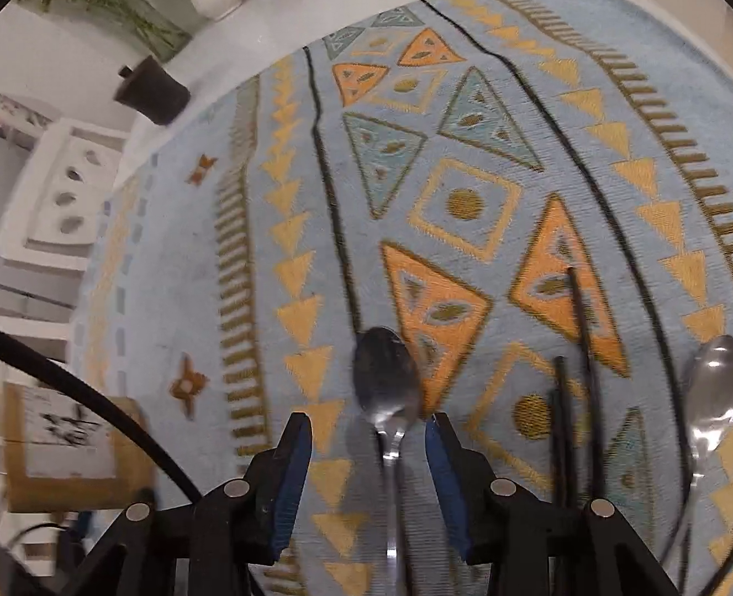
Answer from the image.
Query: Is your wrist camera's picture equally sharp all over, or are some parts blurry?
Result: The middle of the picture is fairly clear, but areas toward the left edge look blurry.
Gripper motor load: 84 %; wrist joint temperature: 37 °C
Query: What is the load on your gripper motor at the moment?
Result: 84 %
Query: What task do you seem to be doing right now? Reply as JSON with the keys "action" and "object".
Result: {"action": "picking up", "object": "spoon"}
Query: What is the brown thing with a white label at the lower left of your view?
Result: A cardboard box or package
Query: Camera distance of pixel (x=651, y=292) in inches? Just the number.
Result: 4.3
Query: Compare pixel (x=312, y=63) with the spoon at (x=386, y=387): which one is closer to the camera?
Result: spoon at (x=386, y=387)
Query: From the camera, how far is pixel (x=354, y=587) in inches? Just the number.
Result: 4.8
